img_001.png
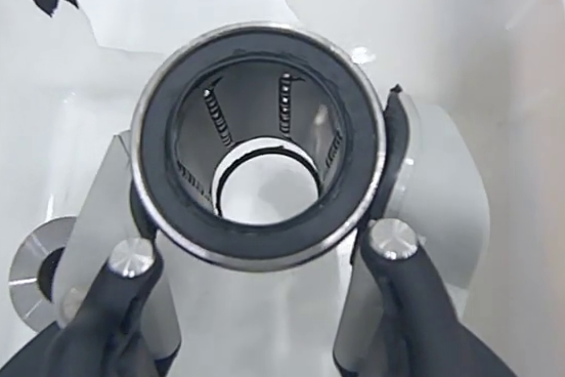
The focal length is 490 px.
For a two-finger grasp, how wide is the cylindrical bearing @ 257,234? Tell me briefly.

Looks like 5.3 cm.

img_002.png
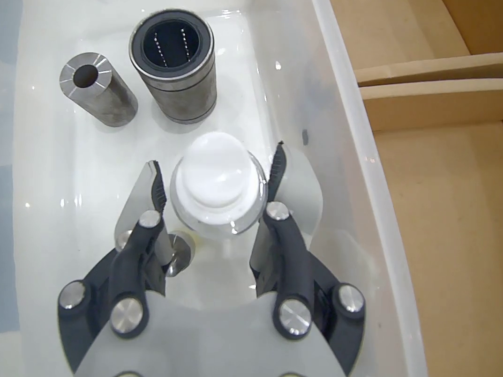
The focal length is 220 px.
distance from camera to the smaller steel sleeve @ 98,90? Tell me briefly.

About 15.0 cm from the camera.

